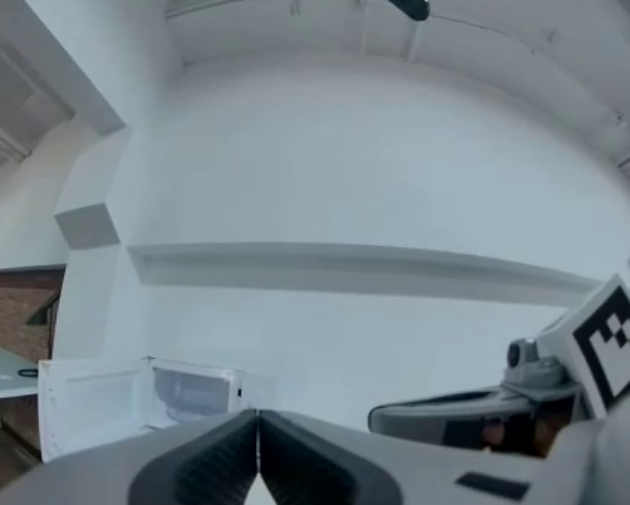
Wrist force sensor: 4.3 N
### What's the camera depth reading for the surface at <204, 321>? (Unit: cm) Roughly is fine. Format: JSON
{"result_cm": 88}

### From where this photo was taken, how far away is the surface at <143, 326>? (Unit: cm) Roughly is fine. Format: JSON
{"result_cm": 83}

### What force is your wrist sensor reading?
My wrist force sensor reads 4.3 N.

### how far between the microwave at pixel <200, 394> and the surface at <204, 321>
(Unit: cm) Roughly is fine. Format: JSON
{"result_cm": 34}

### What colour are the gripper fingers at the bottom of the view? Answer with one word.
Black

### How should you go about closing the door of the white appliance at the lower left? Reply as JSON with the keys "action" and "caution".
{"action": "push the open door gently around its hinge until it shuts", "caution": "check that nothing is in the way and avoid pushing hard enough to shift the appliance"}

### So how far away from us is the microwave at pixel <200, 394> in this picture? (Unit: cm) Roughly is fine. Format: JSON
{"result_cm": 61}

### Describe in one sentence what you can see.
I see a tall white wall with a ledge running across it, an open white microwave at the lower left, my dark gripper fingers at the bottom, and a black-and-white marker on the right.

